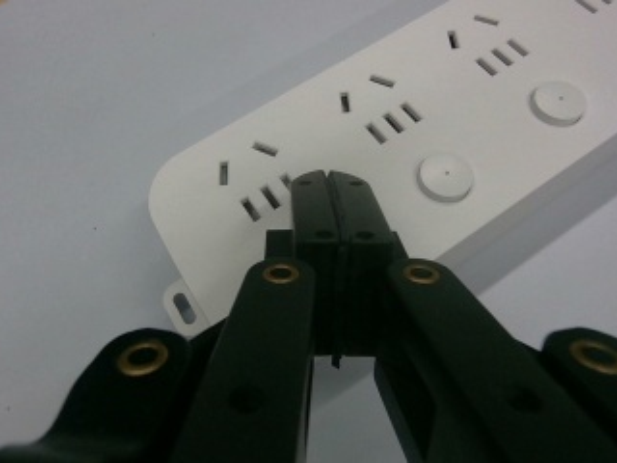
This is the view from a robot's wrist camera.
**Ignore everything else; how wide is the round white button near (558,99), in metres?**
Approximately 0.015 m.

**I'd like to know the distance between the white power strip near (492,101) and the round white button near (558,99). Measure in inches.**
Around 0.7 in, point to point.

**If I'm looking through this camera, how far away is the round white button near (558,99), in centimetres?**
About 11.9 cm from the camera.

